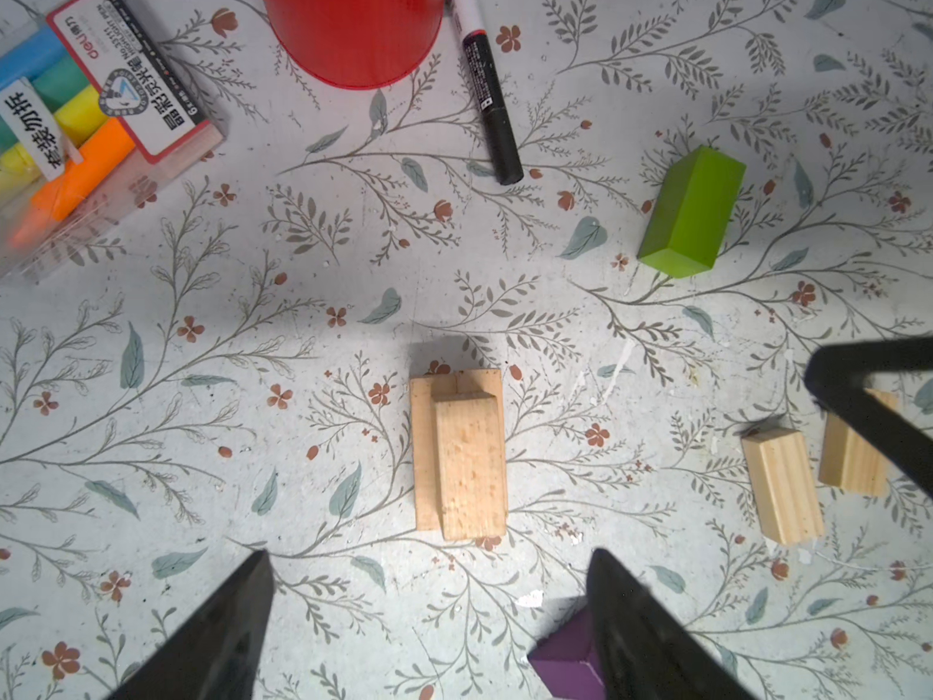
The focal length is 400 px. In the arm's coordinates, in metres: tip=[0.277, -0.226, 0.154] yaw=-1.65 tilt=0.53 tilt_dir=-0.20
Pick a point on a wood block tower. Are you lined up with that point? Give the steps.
Wood block tower: at (459, 459)
Spot straight below the gripper: (407, 452)
Offset right in the picture: about 0.022 m
Offset up in the picture: about 0.008 m
Picture right, in the arm's axes = (cos(yaw), sin(yaw)) = (cos(-1.65), sin(-1.65)) = (-0.079, -0.997)
Picture up, in the arm's axes = (-sin(yaw), cos(yaw)) = (0.997, -0.079)
Move = offset right * picture right + offset up * picture up = 0.022 * (-0.079, -0.997) + 0.008 * (0.997, -0.079) = (0.006, -0.023) m
Goal = tip + move = (0.277, -0.226) + (0.006, -0.023) = (0.283, -0.249) m
Distance to move = sqrt(0.006^2 + (-0.023)^2) = 0.024 m
Lined up (within 0.02 m)? 0.024 >= 0.02, so no
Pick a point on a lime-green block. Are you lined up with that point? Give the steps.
Lime-green block: at (689, 212)
Spot straight below the gripper: (407, 452)
Offset right in the picture: about 0.158 m
Offset up in the picture: about 0.129 m
Picture right, in the arm's axes = (cos(yaw), sin(yaw)) = (cos(-1.65), sin(-1.65)) = (-0.079, -0.997)
Picture up, in the arm's axes = (-sin(yaw), cos(yaw)) = (0.997, -0.079)
Move = offset right * picture right + offset up * picture up = 0.158 * (-0.079, -0.997) + 0.129 * (0.997, -0.079) = (0.116, -0.168) m
Goal = tip + move = (0.277, -0.226) + (0.116, -0.168) = (0.393, -0.394) m
Distance to move = sqrt(0.116^2 + (-0.168)^2) = 0.204 m
Lined up (within 0.02 m)? 0.204 >= 0.02, so no
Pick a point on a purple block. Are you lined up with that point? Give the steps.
Purple block: at (567, 660)
Spot straight below the gripper: (407, 452)
Offset right in the picture: about 0.089 m
Offset up in the picture: about -0.105 m
Picture right, in the arm's axes = (cos(yaw), sin(yaw)) = (cos(-1.65), sin(-1.65)) = (-0.079, -0.997)
Picture up, in the arm's axes = (-sin(yaw), cos(yaw)) = (0.997, -0.079)
Move = offset right * picture right + offset up * picture up = 0.089 * (-0.079, -0.997) + (-0.105) * (0.997, -0.079) = (-0.112, -0.080) m
Goal = tip + move = (0.277, -0.226) + (-0.112, -0.080) = (0.165, -0.306) m
Distance to move = sqrt((-0.112)^2 + (-0.080)^2) = 0.138 m
Lined up (within 0.02 m)? 0.138 >= 0.02, so no
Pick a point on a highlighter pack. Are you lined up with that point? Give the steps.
Highlighter pack: at (45, 132)
Spot straight below the gripper: (407, 452)
Offset right in the picture: about -0.190 m
Offset up in the picture: about 0.162 m
Picture right, in the arm's axes = (cos(yaw), sin(yaw)) = (cos(-1.65), sin(-1.65)) = (-0.079, -0.997)
Picture up, in the arm's axes = (-sin(yaw), cos(yaw)) = (0.997, -0.079)
Move = offset right * picture right + offset up * picture up = -0.190 * (-0.079, -0.997) + 0.162 * (0.997, -0.079) = (0.177, 0.177) m
Goal = tip + move = (0.277, -0.226) + (0.177, 0.177) = (0.454, -0.049) m
Distance to move = sqrt(0.177^2 + 0.177^2) = 0.250 m
Lined up (within 0.02 m)? 0.250 >= 0.02, so no
